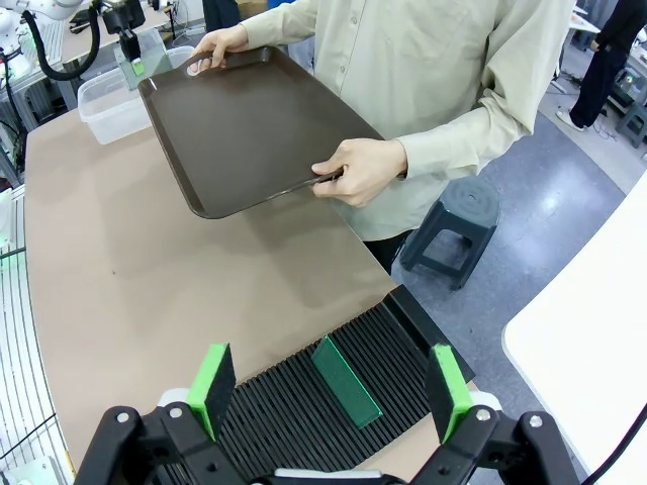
The racked PCB at pixel <346, 382> is at a depth of 43 cm.
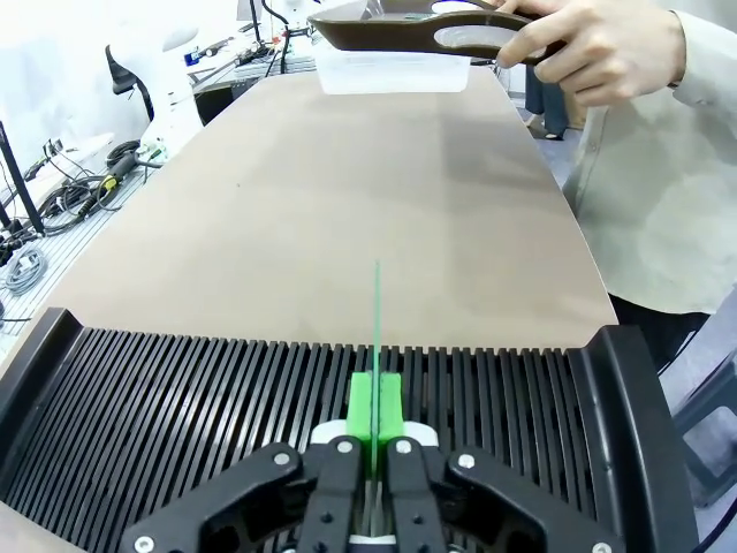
The black slotted rack at pixel <209, 403> is at a depth of 25 cm.
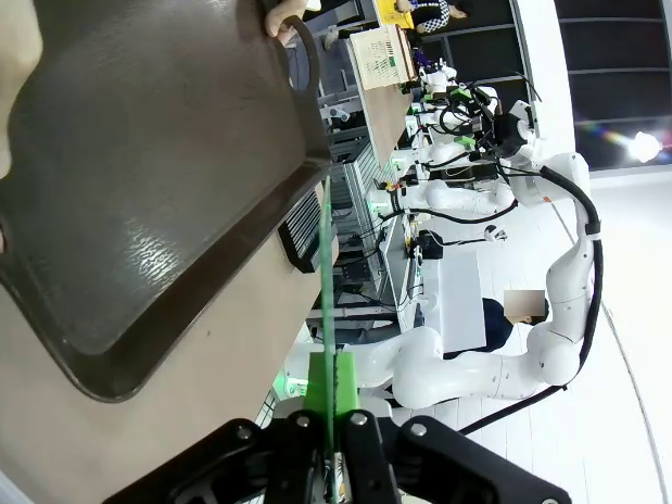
The tray at pixel <148, 174> is at a depth of 27 cm.
